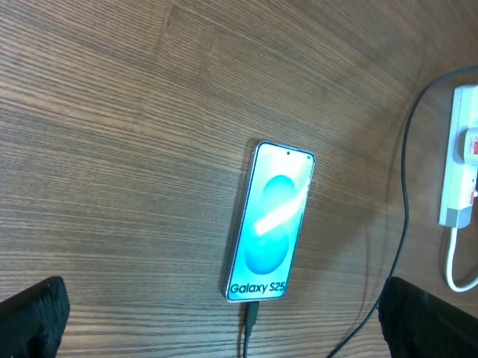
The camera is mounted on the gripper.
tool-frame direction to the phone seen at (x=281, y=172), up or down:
down
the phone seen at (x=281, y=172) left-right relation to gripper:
right
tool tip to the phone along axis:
194 millimeters
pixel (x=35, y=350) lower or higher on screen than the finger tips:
lower
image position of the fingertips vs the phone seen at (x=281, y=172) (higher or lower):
lower
